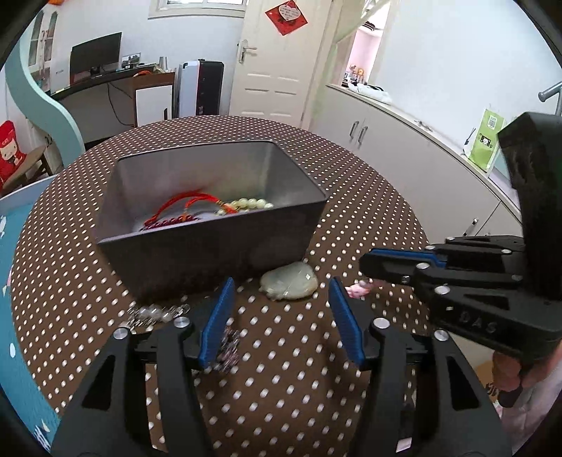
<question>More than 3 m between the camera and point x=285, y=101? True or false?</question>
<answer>false</answer>
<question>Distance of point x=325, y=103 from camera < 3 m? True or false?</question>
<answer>true</answer>
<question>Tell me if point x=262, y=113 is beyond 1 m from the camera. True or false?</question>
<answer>true</answer>
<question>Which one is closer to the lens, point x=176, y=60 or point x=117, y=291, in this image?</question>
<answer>point x=117, y=291</answer>
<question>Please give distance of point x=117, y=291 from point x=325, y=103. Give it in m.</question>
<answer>1.37 m</answer>
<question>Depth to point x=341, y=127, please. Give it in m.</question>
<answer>1.11 m</answer>
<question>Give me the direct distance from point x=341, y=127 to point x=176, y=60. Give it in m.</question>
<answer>1.59 m</answer>
